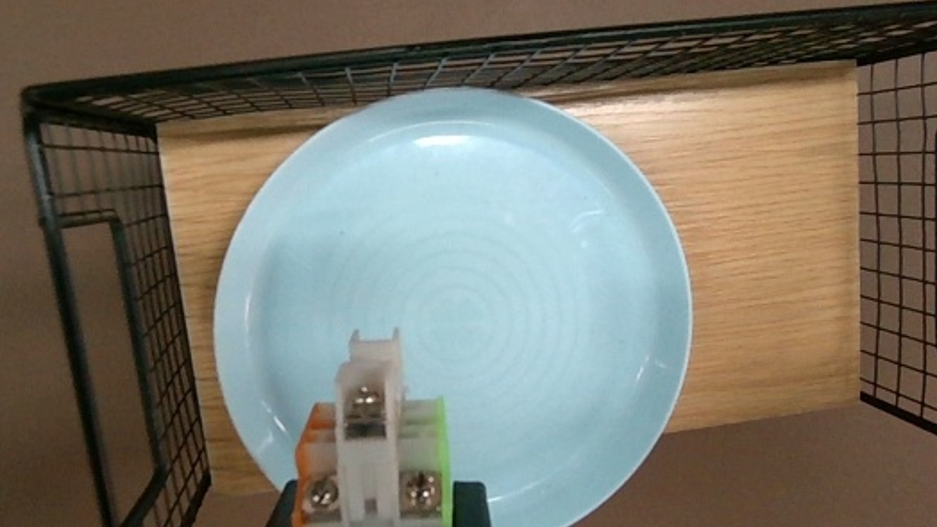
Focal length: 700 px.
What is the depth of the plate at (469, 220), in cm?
27.6
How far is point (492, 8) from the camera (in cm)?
42.2
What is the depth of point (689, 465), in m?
0.484
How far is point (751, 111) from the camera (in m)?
0.287
